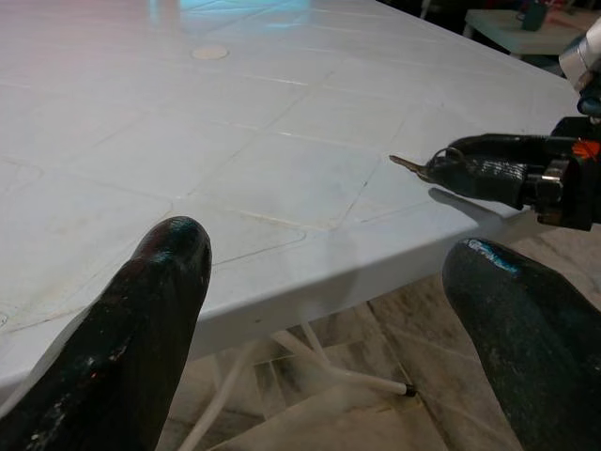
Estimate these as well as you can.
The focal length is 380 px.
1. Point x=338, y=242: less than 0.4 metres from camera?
Yes
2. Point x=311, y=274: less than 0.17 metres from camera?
No
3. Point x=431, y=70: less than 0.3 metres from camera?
No
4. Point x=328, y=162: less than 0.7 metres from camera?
Yes
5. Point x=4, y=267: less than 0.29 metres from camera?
Yes
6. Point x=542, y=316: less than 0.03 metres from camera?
No
